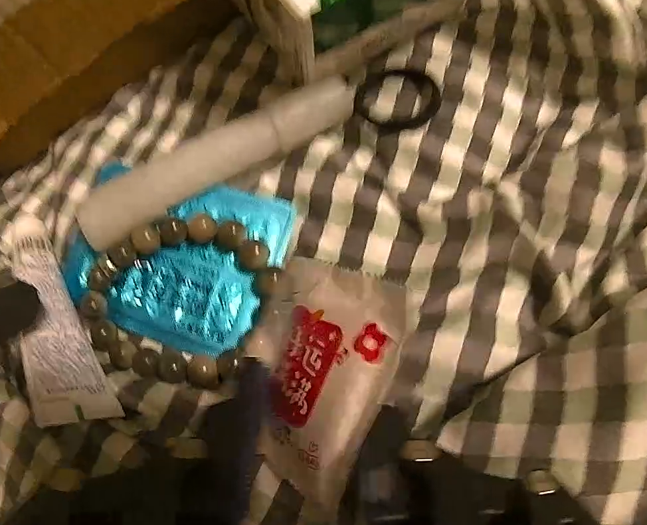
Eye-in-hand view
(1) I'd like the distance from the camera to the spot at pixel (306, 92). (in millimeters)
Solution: The depth is 161 mm.
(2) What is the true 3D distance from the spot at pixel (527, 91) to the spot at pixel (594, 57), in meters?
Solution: roughly 0.039 m
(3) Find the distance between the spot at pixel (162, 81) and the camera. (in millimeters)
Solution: The spot at pixel (162, 81) sits about 192 mm away.
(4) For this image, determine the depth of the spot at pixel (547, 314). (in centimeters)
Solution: Approximately 12.4 cm.
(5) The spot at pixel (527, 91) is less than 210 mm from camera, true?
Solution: Yep
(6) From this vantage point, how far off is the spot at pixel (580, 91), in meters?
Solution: The camera is 0.149 m from the spot at pixel (580, 91).
